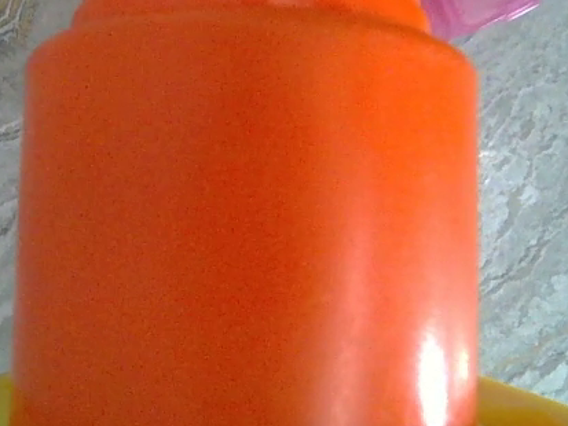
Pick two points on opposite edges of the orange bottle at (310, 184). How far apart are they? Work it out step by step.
True span ≈ 5.2 cm
Edges: (21, 184), (476, 184)
Span in the image = 476 − 21 = 455 px
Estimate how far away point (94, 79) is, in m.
0.054
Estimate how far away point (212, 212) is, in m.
0.051
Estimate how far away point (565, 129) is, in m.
0.132
